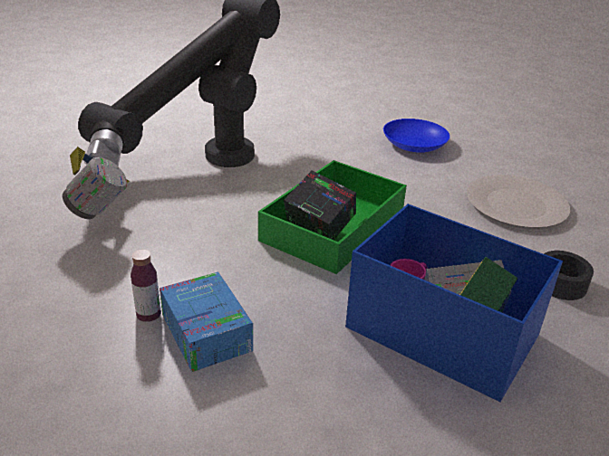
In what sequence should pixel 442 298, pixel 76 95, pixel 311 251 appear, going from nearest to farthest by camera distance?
pixel 442 298 < pixel 311 251 < pixel 76 95

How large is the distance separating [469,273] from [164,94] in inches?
33.65

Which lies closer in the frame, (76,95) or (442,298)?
(442,298)

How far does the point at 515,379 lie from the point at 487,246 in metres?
0.238

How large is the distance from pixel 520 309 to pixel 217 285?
0.556 m

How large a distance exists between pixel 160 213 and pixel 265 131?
50.7cm

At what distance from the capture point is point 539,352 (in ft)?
3.662

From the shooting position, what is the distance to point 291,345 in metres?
1.115

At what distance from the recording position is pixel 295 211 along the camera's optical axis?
1.332 meters

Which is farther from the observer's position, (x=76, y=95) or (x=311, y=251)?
(x=76, y=95)

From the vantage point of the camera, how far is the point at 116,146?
1424 mm

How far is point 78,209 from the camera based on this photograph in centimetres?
129.5

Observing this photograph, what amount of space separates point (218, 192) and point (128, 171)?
9.80 inches

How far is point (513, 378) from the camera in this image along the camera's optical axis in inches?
41.45

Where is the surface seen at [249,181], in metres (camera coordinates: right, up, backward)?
(-0.136, 0.116, -1.596)

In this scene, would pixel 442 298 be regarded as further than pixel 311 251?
No

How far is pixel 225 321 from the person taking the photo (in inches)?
41.90

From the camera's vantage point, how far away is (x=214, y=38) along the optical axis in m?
1.529

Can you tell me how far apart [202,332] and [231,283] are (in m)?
0.222

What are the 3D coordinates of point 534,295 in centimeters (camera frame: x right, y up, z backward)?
(41.2, -12.1, -111.9)

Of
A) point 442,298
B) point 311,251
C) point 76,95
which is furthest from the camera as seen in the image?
point 76,95

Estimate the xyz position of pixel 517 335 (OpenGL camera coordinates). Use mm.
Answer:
(321, -162, -938)

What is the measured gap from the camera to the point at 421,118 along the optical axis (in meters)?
1.977
